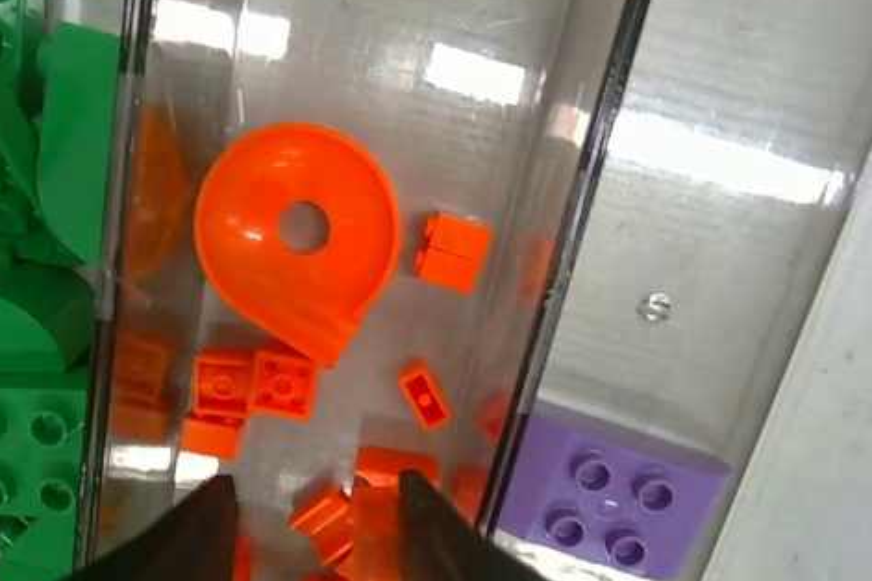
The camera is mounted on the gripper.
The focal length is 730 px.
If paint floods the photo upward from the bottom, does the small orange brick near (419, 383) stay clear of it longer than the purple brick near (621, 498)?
yes
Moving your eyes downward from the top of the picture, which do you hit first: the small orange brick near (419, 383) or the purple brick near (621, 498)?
the small orange brick
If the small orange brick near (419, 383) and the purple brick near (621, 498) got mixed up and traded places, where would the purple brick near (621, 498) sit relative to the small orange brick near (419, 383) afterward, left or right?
left
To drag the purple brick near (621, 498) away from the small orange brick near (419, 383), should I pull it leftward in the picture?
no
